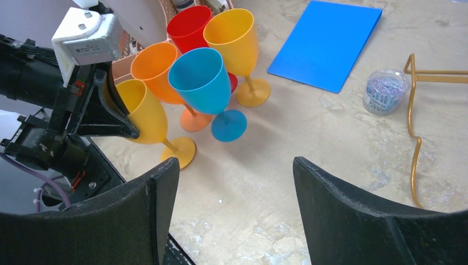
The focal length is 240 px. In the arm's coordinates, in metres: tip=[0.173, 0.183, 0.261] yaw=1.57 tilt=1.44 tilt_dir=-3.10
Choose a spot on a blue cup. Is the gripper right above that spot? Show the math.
Blue cup: pixel (197, 77)
Going straight down, the gripper lands at: (285, 230)
Offset right in the image: about -0.106 m
Offset up in the image: about 0.219 m
Image right, in the arm's axes = (cos(yaw), sin(yaw)) = (cos(1.57), sin(1.57)) = (0.001, 1.000)
Image up, in the arm's axes = (-sin(yaw), cos(yaw)) = (-1.000, 0.001)
Move = offset right * image right + offset up * image up = -0.106 * (0.001, 1.000) + 0.219 * (-1.000, 0.001) = (-0.219, -0.106) m
Goal = tip + move = (0.173, 0.183) + (-0.219, -0.106) = (-0.046, 0.077) m
Length of the move = sqrt((-0.219)^2 + (-0.106)^2) = 0.243 m
Lined up (within 0.02 m)? 0.243 >= 0.02, so no
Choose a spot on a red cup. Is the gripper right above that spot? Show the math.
Red cup: pixel (187, 23)
Going straight down, the gripper lands at: (285, 230)
Offset right in the image: about -0.128 m
Offset up in the image: about 0.342 m
Image right, in the arm's axes = (cos(yaw), sin(yaw)) = (cos(1.57), sin(1.57)) = (0.001, 1.000)
Image up, in the arm's axes = (-sin(yaw), cos(yaw)) = (-1.000, 0.001)
Move = offset right * image right + offset up * image up = -0.128 * (0.001, 1.000) + 0.342 * (-1.000, 0.001) = (-0.342, -0.128) m
Goal = tip + move = (0.173, 0.183) + (-0.342, -0.128) = (-0.169, 0.055) m
Length of the move = sqrt((-0.342)^2 + (-0.128)^2) = 0.365 m
Lined up (within 0.02 m)? 0.365 >= 0.02, so no
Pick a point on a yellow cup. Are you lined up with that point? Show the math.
Yellow cup: pixel (147, 116)
Going straight down, the gripper lands at: (285, 230)
Offset right in the image: about -0.166 m
Offset up in the image: about 0.138 m
Image right, in the arm's axes = (cos(yaw), sin(yaw)) = (cos(1.57), sin(1.57)) = (0.001, 1.000)
Image up, in the arm's axes = (-sin(yaw), cos(yaw)) = (-1.000, 0.001)
Move = offset right * image right + offset up * image up = -0.166 * (0.001, 1.000) + 0.138 * (-1.000, 0.001) = (-0.138, -0.166) m
Goal = tip + move = (0.173, 0.183) + (-0.138, -0.166) = (0.035, 0.017) m
Length of the move = sqrt((-0.138)^2 + (-0.166)^2) = 0.216 m
Lined up (within 0.02 m)? 0.216 >= 0.02, so no
